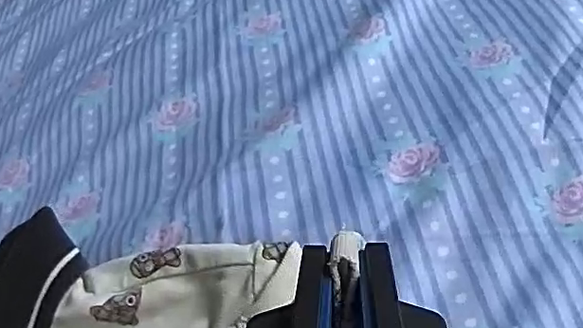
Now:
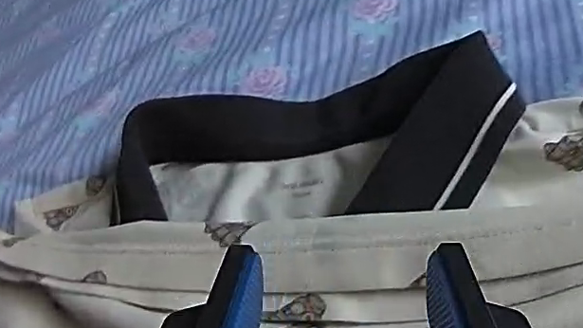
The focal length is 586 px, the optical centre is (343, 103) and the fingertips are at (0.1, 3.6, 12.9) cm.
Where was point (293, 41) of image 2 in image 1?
out of view
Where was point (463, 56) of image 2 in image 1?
[28, 232]
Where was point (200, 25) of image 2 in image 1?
out of view
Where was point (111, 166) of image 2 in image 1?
out of view
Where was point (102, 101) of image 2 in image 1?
out of view
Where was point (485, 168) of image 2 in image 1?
out of view
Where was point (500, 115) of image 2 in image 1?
[53, 284]
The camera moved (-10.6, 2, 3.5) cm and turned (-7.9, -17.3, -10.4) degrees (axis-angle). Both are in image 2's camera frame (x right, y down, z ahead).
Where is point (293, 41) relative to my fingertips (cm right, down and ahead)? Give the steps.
In image 1: out of view, so can't triangulate
Depth by eye ≈ 29.2 cm
Right of the camera = (x − centre x) × depth ÷ focal length = (293 − 343) × 29.2 ÷ 586 = -2.5 cm
Down from the camera = (y − centre y) × depth ÷ focal length = (41 − 103) × 29.2 ÷ 586 = -3.1 cm
Offset = (right, down, depth) − fingertips = (-2.5, -3.1, 29.2) − (0.1, 3.6, 12.9) = (-2.6, -6.7, 16.3) cm
Between the fingers? no
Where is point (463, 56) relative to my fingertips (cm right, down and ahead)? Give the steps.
In image 1: (28, 232)
Lens distortion: too large to triangulate
Depth by eye ≈ 20.3 cm
Right of the camera = (x − centre x) × depth ÷ focal length = (463 − 343) × 20.3 ÷ 586 = 4.2 cm
Down from the camera = (y − centre y) × depth ÷ focal length = (56 − 103) × 20.3 ÷ 586 = -1.6 cm
Offset = (right, down, depth) − fingertips = (4.2, -1.6, 20.3) − (0.1, 3.6, 12.9) = (4.1, -5.2, 7.4) cm
Between the fingers? no
